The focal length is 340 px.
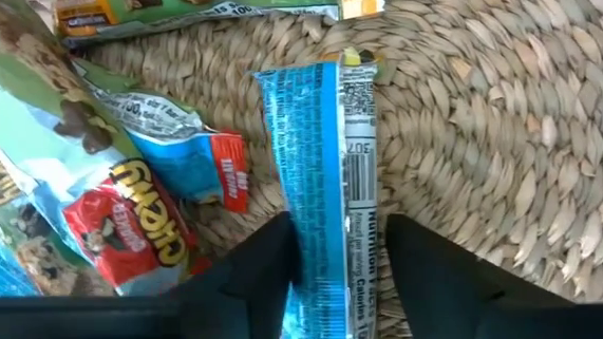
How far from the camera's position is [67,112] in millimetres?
99

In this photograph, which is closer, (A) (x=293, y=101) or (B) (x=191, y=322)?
(B) (x=191, y=322)

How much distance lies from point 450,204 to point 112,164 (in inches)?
3.98

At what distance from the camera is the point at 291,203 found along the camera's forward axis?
9.4 cm

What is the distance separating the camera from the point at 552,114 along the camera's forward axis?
0.318ft

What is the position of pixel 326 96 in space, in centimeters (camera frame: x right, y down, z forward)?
(0.7, -2.0, 9.2)

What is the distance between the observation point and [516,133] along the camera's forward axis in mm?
100

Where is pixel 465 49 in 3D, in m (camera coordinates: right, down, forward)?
(0.051, -0.038, 0.105)

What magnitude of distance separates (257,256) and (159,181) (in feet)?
0.167

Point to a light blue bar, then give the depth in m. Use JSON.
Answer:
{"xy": [330, 180], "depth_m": 0.092}

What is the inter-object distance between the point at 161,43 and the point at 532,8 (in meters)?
0.132

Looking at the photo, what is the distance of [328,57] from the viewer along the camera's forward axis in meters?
0.116

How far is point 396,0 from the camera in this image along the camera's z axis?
0.367ft

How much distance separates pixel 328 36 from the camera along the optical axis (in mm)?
118

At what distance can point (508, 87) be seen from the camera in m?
0.101

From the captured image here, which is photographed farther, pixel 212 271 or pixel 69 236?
pixel 69 236

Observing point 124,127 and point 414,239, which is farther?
point 124,127

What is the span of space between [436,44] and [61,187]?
11.9 centimetres
